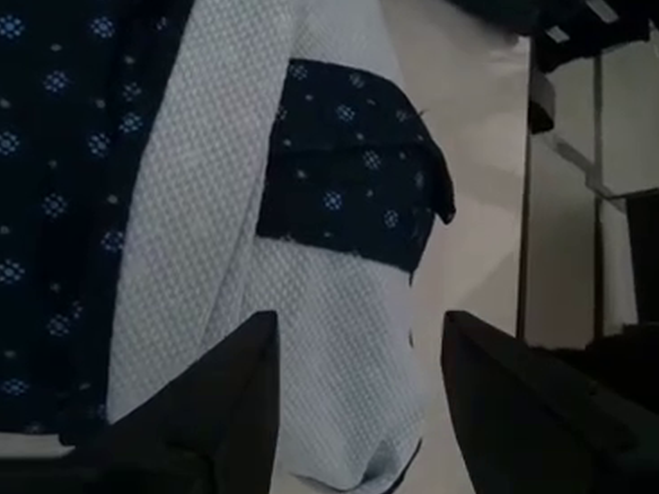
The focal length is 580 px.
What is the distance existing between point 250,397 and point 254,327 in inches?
0.77

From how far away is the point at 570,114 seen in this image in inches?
85.73

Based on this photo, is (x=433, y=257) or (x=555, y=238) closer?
(x=433, y=257)

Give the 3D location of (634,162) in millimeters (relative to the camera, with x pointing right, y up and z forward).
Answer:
(1317, 365, 2518)

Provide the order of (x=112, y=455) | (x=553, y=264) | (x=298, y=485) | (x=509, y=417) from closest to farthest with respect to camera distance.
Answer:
(x=112, y=455)
(x=509, y=417)
(x=298, y=485)
(x=553, y=264)

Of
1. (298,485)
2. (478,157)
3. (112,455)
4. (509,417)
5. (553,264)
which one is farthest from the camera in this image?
(553,264)

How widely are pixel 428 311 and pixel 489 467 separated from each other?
0.185 meters

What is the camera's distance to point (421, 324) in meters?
0.264

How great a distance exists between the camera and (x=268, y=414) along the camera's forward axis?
91 mm

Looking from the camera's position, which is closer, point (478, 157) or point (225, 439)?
point (225, 439)

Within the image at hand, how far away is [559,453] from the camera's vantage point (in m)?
0.066

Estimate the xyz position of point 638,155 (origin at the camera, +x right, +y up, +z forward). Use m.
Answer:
(1.347, 0.401, 2.546)

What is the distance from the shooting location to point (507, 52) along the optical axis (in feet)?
1.129

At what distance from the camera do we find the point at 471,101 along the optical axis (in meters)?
0.313

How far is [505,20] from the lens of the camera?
328 millimetres

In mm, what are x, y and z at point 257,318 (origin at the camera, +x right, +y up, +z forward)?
(-12, -12, 100)

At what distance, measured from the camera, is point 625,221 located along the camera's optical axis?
7.690ft

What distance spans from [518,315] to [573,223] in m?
1.915

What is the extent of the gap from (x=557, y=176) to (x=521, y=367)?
212.0 cm

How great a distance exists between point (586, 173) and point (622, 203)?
0.272m

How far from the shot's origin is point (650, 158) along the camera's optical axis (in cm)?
262.9

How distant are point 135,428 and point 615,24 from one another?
0.589 metres

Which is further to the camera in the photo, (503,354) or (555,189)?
(555,189)
